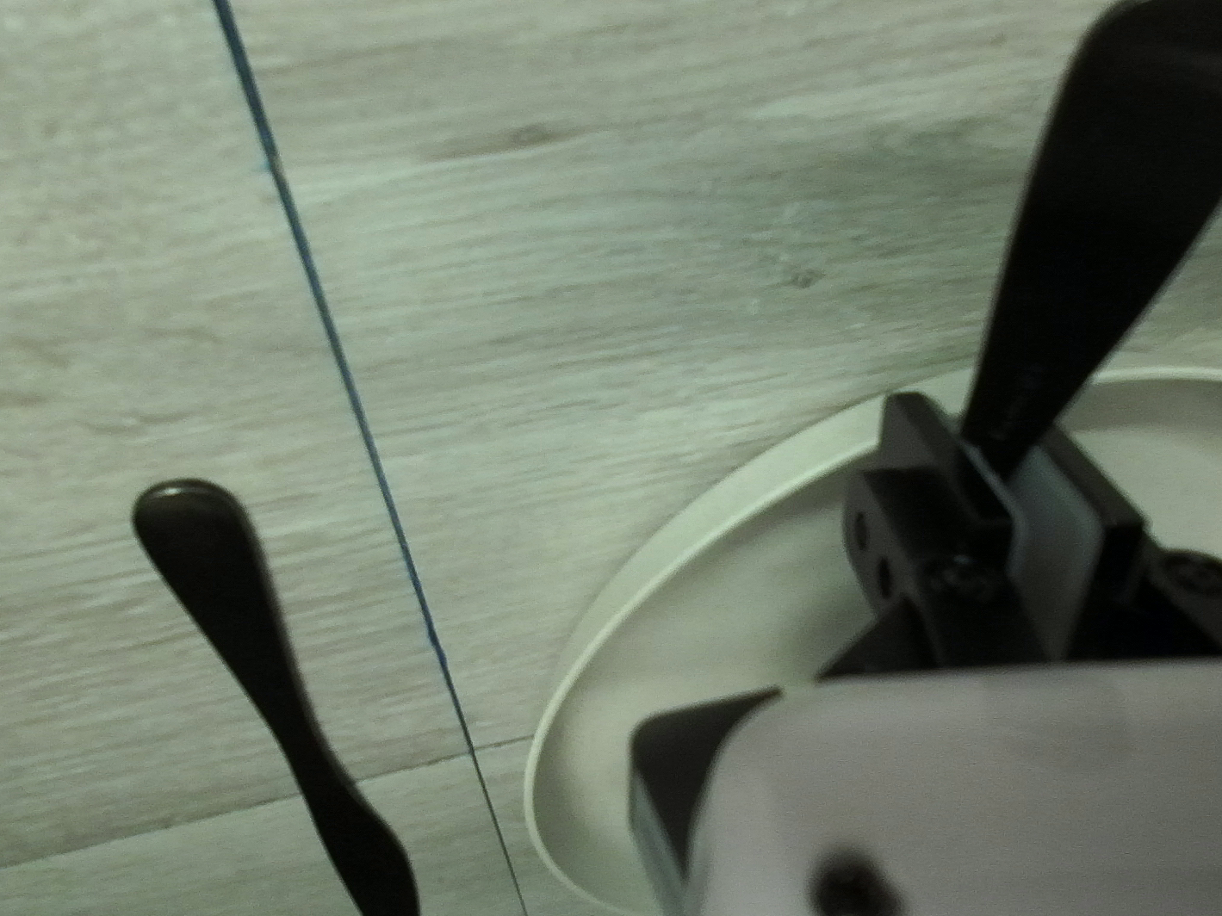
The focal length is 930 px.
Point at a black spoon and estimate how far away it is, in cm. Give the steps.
Location: (1169, 95)
Edge pixels: (1029, 180), (1177, 265)
Apparent size = √((1177 − 1029)² + (265 − 180)²) = 171 px
Real size ≈ 1.9 cm
Distance from the camera = focal length × real size / apparent size = 930 × 1.9 / 171 = 10.3 cm
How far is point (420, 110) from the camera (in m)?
0.151
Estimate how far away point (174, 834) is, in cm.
27.0
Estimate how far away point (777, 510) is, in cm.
22.8
